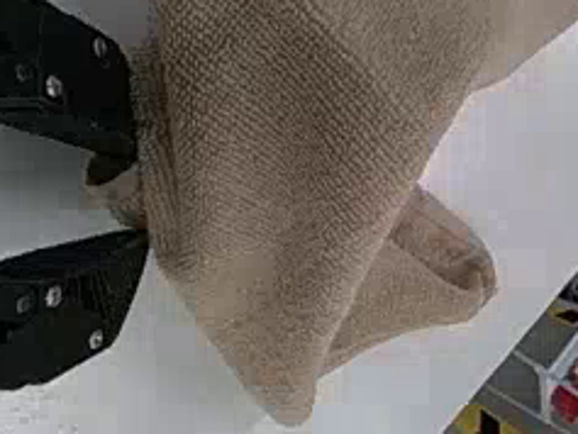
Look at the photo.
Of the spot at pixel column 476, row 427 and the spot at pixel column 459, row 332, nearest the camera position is the spot at pixel column 459, row 332.
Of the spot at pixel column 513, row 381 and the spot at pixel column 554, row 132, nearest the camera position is the spot at pixel column 554, row 132.
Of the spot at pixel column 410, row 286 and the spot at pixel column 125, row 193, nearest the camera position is the spot at pixel column 125, row 193.
